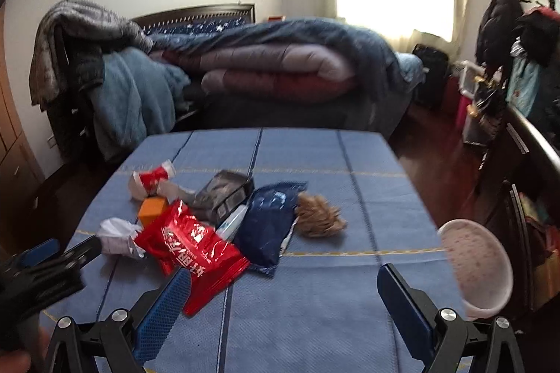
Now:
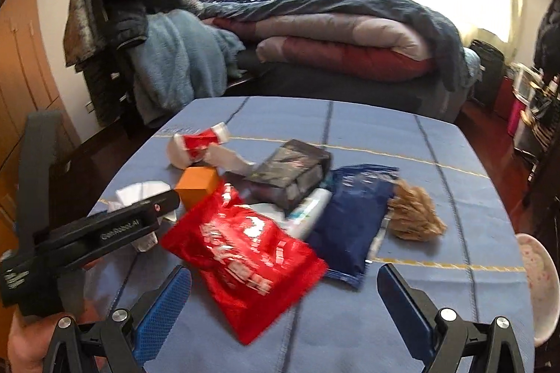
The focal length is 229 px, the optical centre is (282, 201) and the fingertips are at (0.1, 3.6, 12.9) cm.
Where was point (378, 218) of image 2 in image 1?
[286, 223]
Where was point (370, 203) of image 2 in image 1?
[279, 212]
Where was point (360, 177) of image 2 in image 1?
[271, 194]
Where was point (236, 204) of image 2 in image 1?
[186, 215]
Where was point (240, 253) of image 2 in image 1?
[186, 248]
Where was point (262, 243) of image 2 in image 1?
[202, 243]
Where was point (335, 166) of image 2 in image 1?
[256, 187]
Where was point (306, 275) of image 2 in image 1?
[232, 268]
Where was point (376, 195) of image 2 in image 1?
[283, 206]
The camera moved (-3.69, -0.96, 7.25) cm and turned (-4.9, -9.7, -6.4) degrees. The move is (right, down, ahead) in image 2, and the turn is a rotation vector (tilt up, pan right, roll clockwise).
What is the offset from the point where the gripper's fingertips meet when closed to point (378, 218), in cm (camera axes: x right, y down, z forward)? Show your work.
Match in image 1: (286, 223)
Lens distortion: too large to triangulate
Depth by eye ≈ 18.9 cm
Right of the camera ≈ 8.4 cm
Down from the camera ≈ 1.5 cm
Offset = (right, down, depth) − fingertips = (8.4, 1.5, 18.9) − (0.1, 3.6, 12.9) = (8.3, -2.1, 6.0) cm
Would closing now pinch that exact spot? no
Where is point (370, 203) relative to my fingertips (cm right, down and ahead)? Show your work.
Match in image 1: (279, 212)
Lens distortion: too large to triangulate
Depth by eye ≈ 19.1 cm
Right of the camera ≈ 7.8 cm
Down from the camera ≈ 0.2 cm
Offset = (right, down, depth) − fingertips = (7.8, 0.2, 19.1) − (0.1, 3.6, 12.9) = (7.7, -3.4, 6.2) cm
Would closing now pinch that exact spot? no
